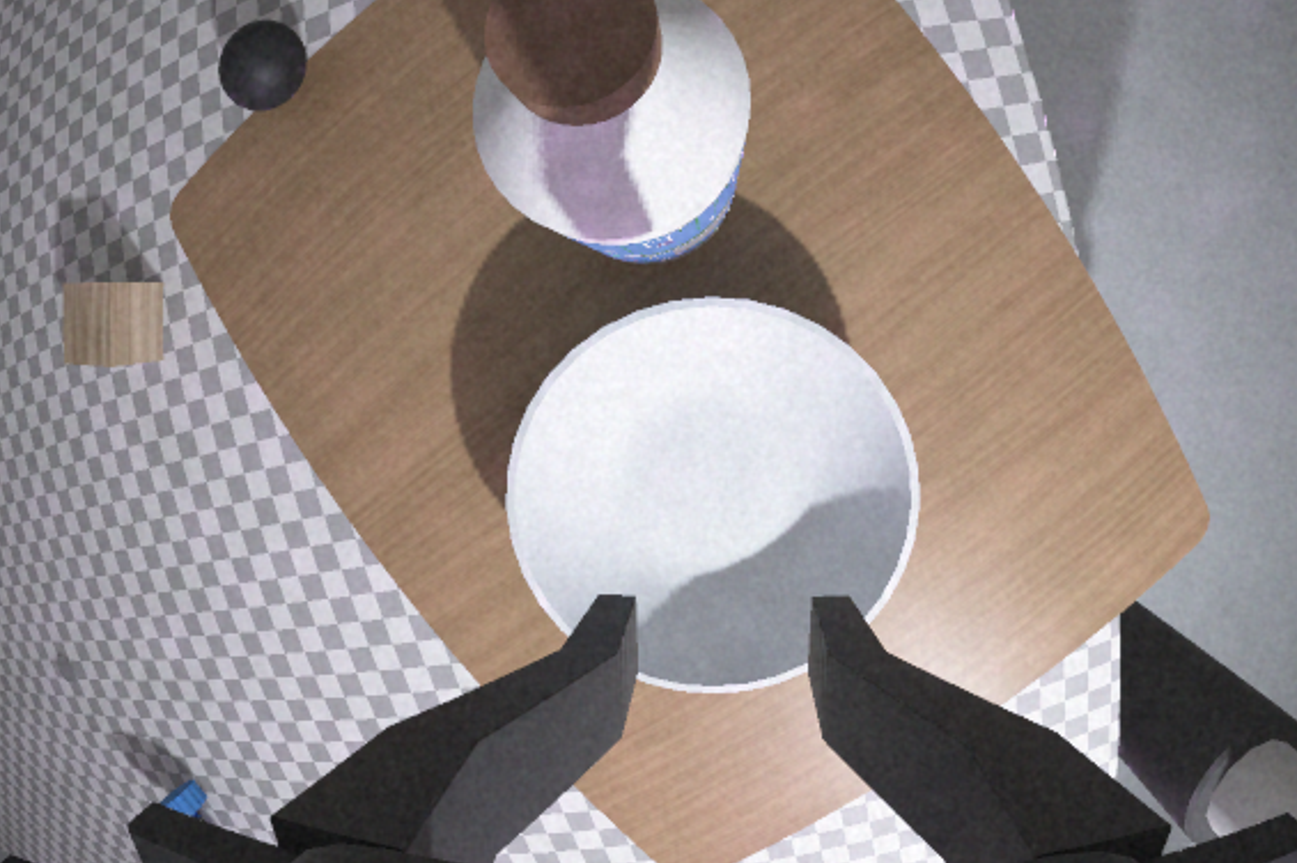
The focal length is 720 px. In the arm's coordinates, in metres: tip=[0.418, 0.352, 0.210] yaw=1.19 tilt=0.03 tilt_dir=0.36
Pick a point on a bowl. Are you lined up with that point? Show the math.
Bowl: at (712, 487)
Where the gripper would land: (717, 461)
Offset right in the picture: about -0.001 m
Offset up in the picture: about -0.010 m
Picture right, in the arm's axes = (cos(yaw), sin(yaw)) = (cos(1.19), sin(1.19)) = (0.372, 0.928)
Picture up, in the arm's axes = (-sin(yaw), cos(yaw)) = (-0.928, 0.372)
Move = offset right * picture right + offset up * picture up = -0.001 * (0.372, 0.928) + (-0.010) * (-0.928, 0.372) = (0.009, -0.005) m
Target = tip + move = (0.418, 0.352) + (0.009, -0.005) = (0.427, 0.347) m
Length of the move = sqrt(0.009^2 + (-0.005)^2) = 0.010 m
Lined up (within 0.02 m)? 0.010 < 0.02, so yes
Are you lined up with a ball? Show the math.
Ball: at (262, 65)
Where the gripper would land: (717, 461)
Offset right in the picture: about -0.178 m
Offset up in the picture: about 0.157 m
Picture right, in the arm's axes = (cos(yaw), sin(yaw)) = (cos(1.19), sin(1.19)) = (0.372, 0.928)
Picture up, in the arm's axes = (-sin(yaw), cos(yaw)) = (-0.928, 0.372)
Move = offset right * picture right + offset up * picture up = -0.178 * (0.372, 0.928) + 0.157 * (-0.928, 0.372) = (-0.212, -0.107) m
Target = tip + move = (0.418, 0.352) + (-0.212, -0.107) = (0.206, 0.245) m
Length of the move = sqrt((-0.212)^2 + (-0.107)^2) = 0.237 m
Lined up (within 0.02 m)? 0.237 >= 0.02, so no
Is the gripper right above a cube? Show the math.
Cube: at (113, 322)
Where the gripper would land: (717, 461)
Offset right in the picture: about -0.261 m
Offset up in the picture: about 0.057 m
Picture right, in the arm's axes = (cos(yaw), sin(yaw)) = (cos(1.19), sin(1.19)) = (0.372, 0.928)
Picture up, in the arm's axes = (-sin(yaw), cos(yaw)) = (-0.928, 0.372)
Move = offset right * picture right + offset up * picture up = -0.261 * (0.372, 0.928) + 0.057 * (-0.928, 0.372) = (-0.150, -0.221) m
Target = tip + move = (0.418, 0.352) + (-0.150, -0.221) = (0.268, 0.131) m
Length of the move = sqrt((-0.150)^2 + (-0.221)^2) = 0.267 m
Lined up (within 0.02 m)? 0.267 >= 0.02, so no
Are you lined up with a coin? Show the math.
Coin: at (67, 669)
Where the gripper would land: (717, 461)
Offset right in the picture: about -0.395 m
Offset up in the picture: about -0.154 m
Picture right, in the arm's axes = (cos(yaw), sin(yaw)) = (cos(1.19), sin(1.19)) = (0.372, 0.928)
Picture up, in the arm's axes = (-sin(yaw), cos(yaw)) = (-0.928, 0.372)
Move = offset right * picture right + offset up * picture up = -0.395 * (0.372, 0.928) + (-0.154) * (-0.928, 0.372) = (-0.004, -0.424) m
Target = tip + move = (0.418, 0.352) + (-0.004, -0.424) = (0.414, -0.072) m
Length of the move = sqrt((-0.004)^2 + (-0.424)^2) = 0.424 m
Lined up (within 0.02 m)? 0.424 >= 0.02, so no
